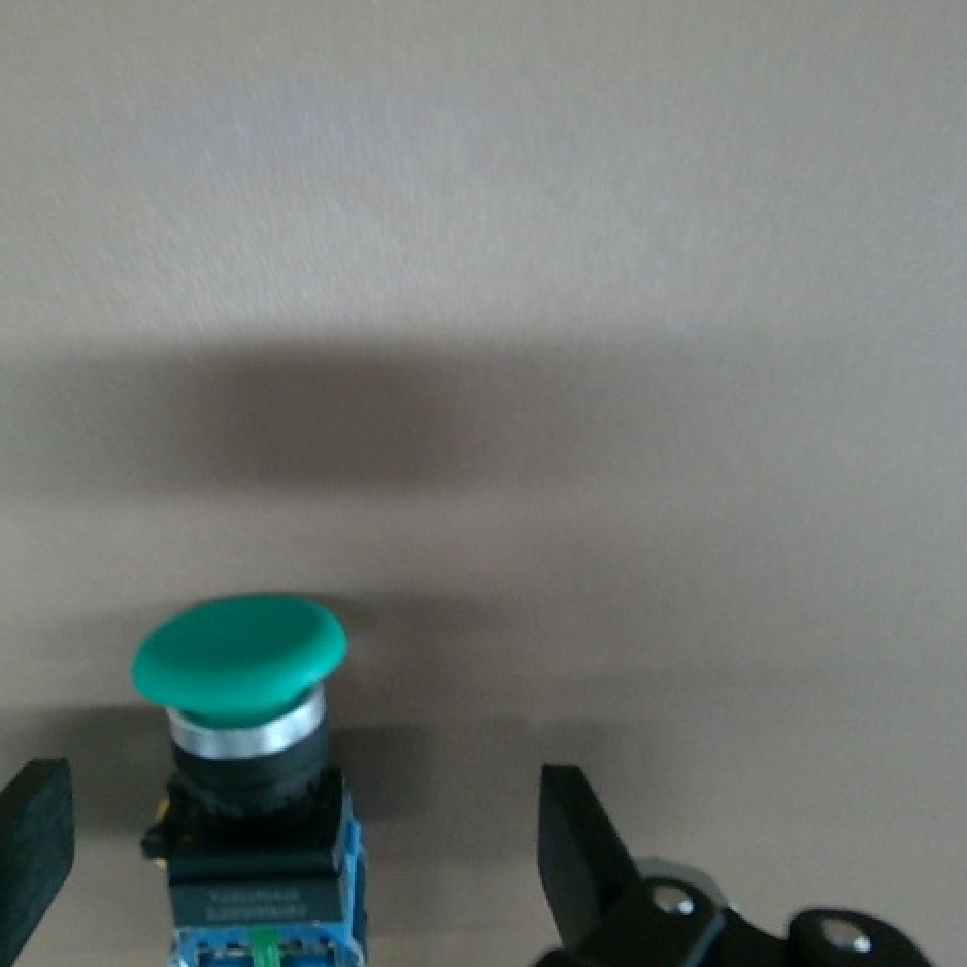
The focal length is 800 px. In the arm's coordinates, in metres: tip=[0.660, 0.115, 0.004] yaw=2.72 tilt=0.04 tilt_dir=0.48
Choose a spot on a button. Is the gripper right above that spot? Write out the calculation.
Button: at (242, 770)
Going straight down, the gripper lands at: (313, 784)
Offset right in the image ≈ -0.011 m
Offset up in the image ≈ 0.015 m
Image right, in the arm's axes = (cos(yaw), sin(yaw)) = (cos(2.72), sin(2.72)) = (-0.912, 0.409)
Image up, in the arm's axes = (-sin(yaw), cos(yaw)) = (-0.409, -0.912)
Move = offset right × image right + offset up × image up = -0.011 × (-0.912, 0.409) + 0.015 × (-0.409, -0.912) = (0.004, -0.018) m
New position = tip + move = (0.660, 0.115) + (0.004, -0.018) = (0.664, 0.097) m
Length of the move = √(0.004² + (-0.018)²) = 0.018 m
Lined up (within 0.02 m)? 0.018 < 0.02, so yes
